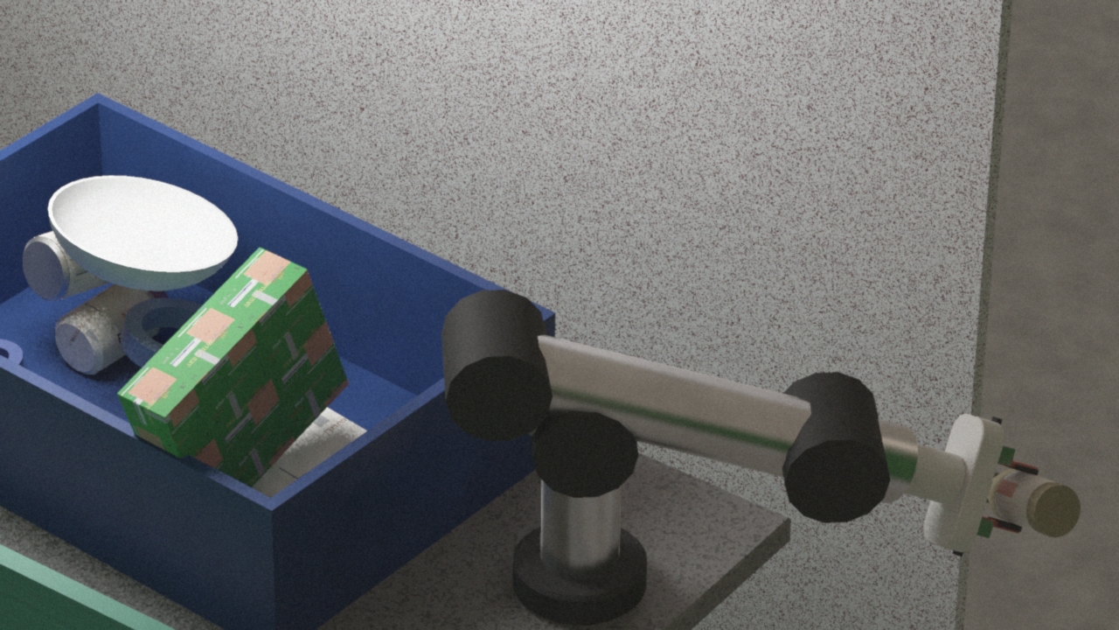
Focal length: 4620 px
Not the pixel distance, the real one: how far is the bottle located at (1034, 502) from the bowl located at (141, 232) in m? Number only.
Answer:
0.95
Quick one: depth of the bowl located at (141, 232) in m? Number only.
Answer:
4.56
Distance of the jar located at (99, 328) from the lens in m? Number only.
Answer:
4.54
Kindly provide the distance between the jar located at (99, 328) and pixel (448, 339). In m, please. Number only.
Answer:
0.52
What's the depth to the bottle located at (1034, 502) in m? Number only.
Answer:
4.22
